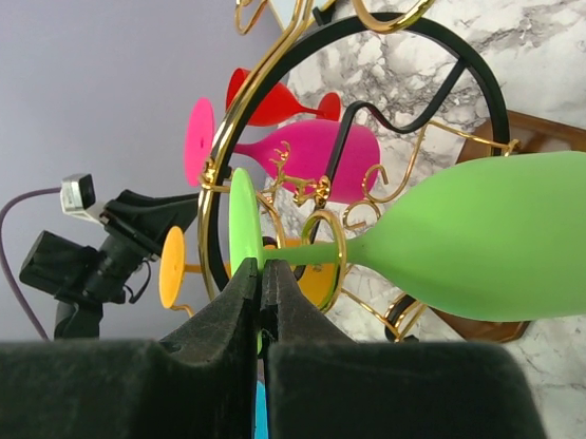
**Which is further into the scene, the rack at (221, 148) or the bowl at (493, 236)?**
The rack.

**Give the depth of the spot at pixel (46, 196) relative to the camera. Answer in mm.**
752 millimetres.

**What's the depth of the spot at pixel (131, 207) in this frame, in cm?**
It's roughly 53.3 centimetres from the lens.

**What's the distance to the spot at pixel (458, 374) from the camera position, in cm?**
Maybe 3.3 centimetres.

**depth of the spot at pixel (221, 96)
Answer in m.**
0.839 metres.

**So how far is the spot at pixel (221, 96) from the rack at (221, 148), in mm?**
Approximately 633 millimetres.

